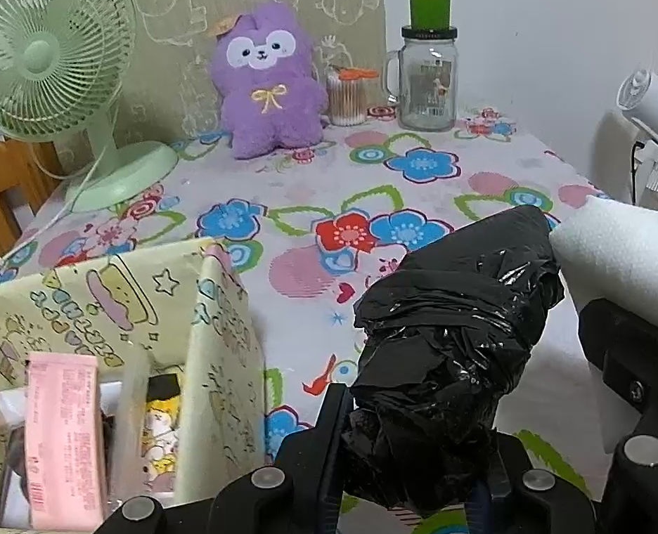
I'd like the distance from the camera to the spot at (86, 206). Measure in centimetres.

about 49.5 cm

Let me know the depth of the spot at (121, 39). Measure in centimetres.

about 37.9 cm

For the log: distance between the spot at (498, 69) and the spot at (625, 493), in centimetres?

about 74.5 cm

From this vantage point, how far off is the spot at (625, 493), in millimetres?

about 43 mm

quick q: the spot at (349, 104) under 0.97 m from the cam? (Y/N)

Y

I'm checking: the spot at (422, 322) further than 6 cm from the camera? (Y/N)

Y

